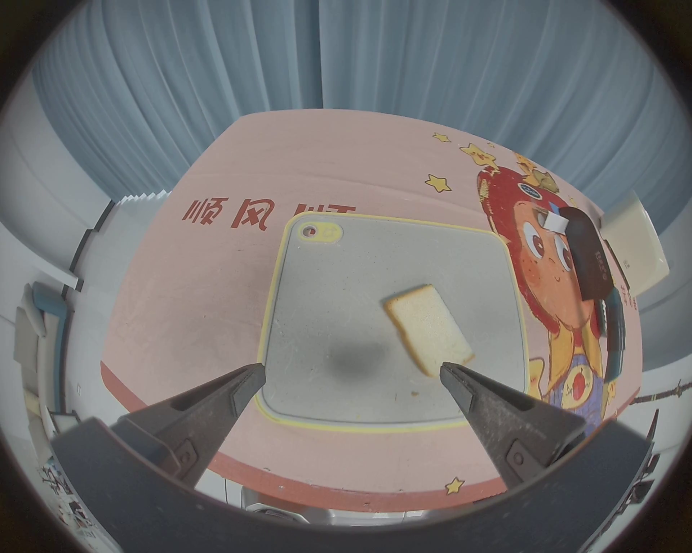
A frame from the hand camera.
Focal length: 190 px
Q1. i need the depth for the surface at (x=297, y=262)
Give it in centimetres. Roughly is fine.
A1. 18 centimetres.

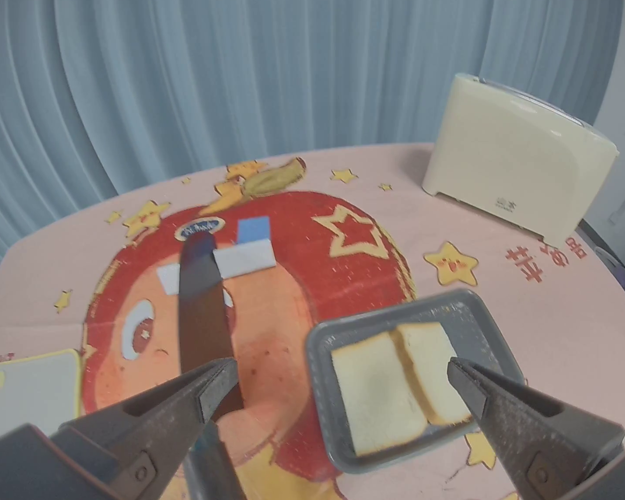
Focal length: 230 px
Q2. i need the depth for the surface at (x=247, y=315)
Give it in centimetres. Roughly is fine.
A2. 19 centimetres.

